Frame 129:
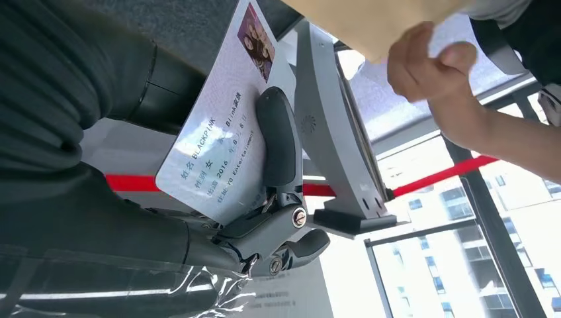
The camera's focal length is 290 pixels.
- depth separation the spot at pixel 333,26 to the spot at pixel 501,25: 31 cm
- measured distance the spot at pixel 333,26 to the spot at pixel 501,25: 61 cm
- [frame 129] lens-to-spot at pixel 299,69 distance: 135 cm
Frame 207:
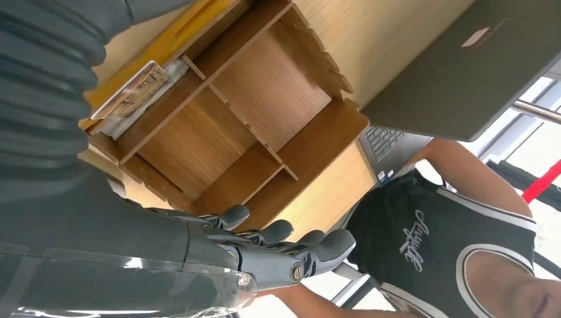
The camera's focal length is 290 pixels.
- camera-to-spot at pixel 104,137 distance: 25 cm
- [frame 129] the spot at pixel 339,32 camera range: 44 cm
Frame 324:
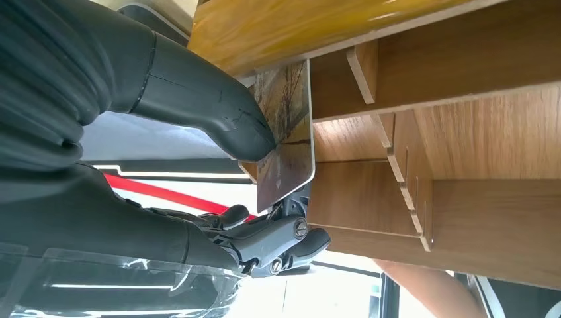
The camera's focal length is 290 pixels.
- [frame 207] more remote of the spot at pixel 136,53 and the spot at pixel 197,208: the spot at pixel 197,208
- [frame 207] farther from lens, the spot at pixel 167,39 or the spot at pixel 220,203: the spot at pixel 220,203
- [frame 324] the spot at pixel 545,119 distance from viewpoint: 16 cm
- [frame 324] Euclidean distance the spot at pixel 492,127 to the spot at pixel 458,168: 4 cm
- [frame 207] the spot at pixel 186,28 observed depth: 24 cm
